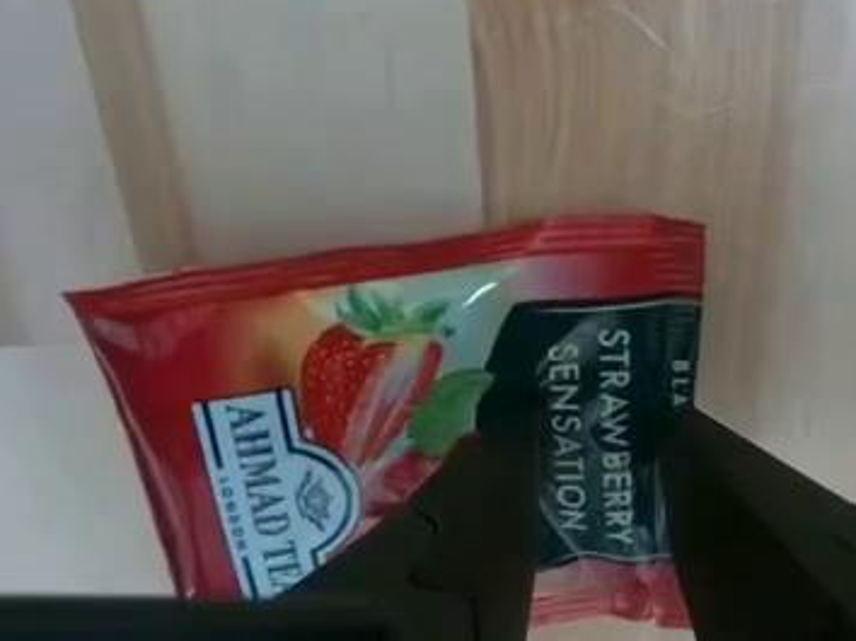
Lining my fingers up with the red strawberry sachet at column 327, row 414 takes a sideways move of 0.034 m to the left.
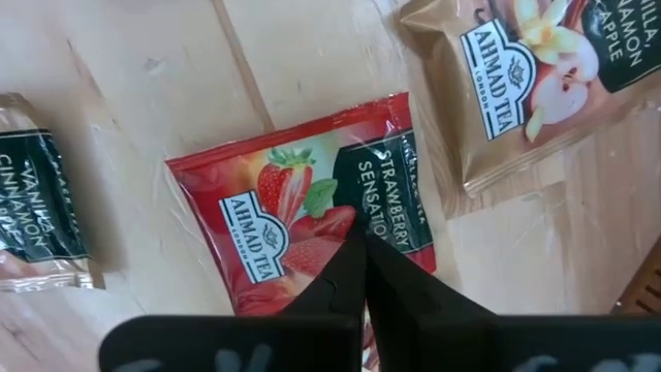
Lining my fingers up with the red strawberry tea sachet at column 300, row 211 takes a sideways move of 0.020 m to the left.
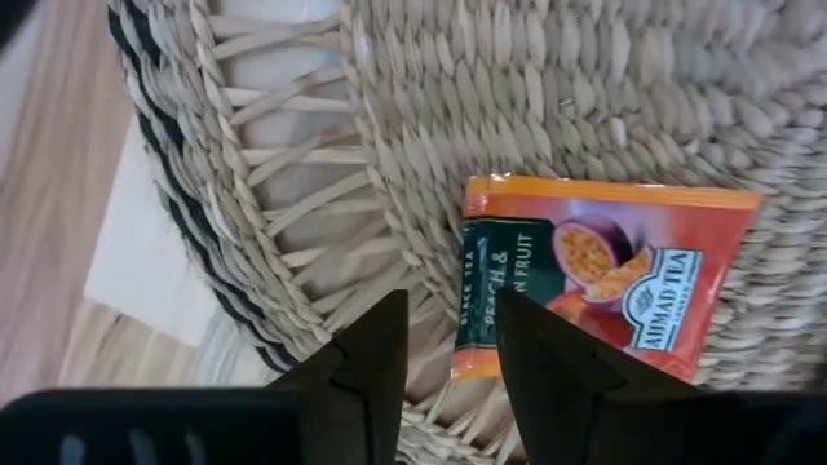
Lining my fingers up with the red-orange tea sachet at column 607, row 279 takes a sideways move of 0.042 m to the right.
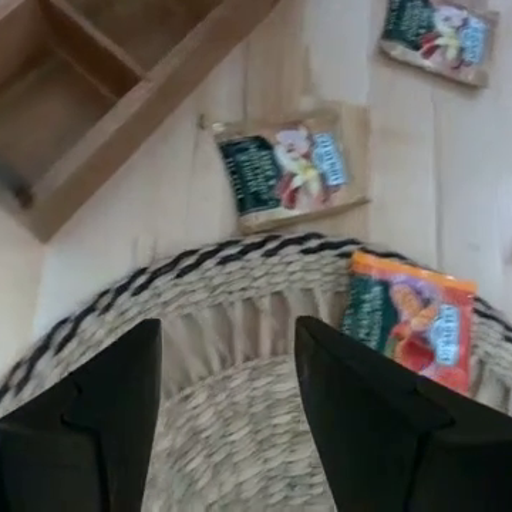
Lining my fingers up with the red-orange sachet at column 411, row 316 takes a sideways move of 0.106 m to the right.
